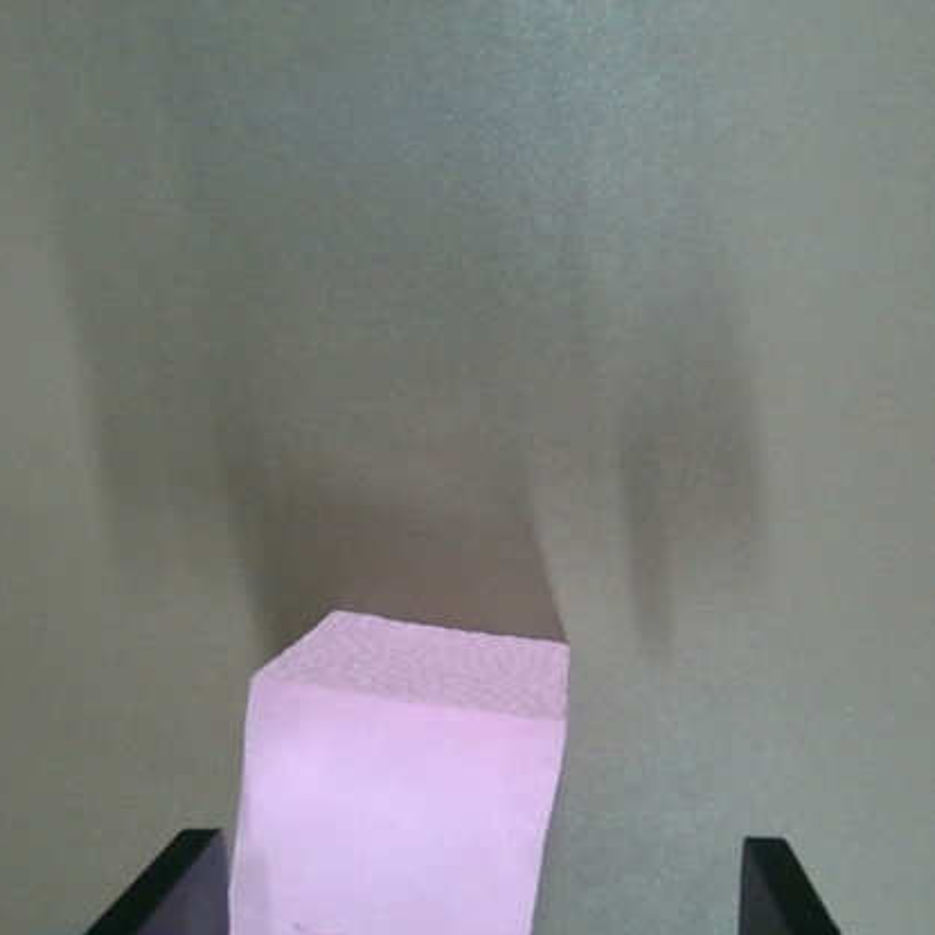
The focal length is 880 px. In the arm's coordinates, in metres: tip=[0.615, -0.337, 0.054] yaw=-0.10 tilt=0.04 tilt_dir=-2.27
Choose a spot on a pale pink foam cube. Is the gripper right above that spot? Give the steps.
Pale pink foam cube: at (404, 846)
Spot straight below the gripper: (486, 880)
Gap right in the image ≈ -0.015 m
Gap up in the image ≈ 0.008 m
Image right, in the arm's axes = (cos(yaw), sin(yaw)) = (cos(-0.10), sin(-0.10)) = (0.995, -0.100)
Image up, in the arm's axes = (-sin(yaw), cos(yaw)) = (0.100, 0.995)
Move = gap right × image right + gap up × image up = -0.015 × (0.995, -0.100) + 0.008 × (0.100, 0.995) = (-0.014, 0.009) m
Goal = tip + move = (0.615, -0.337) + (-0.014, 0.009) = (0.601, -0.328) m
Distance to move = √((-0.014)² + 0.009²) = 0.017 m
Lined up (within 0.02 m)? 0.017 < 0.02, so yes
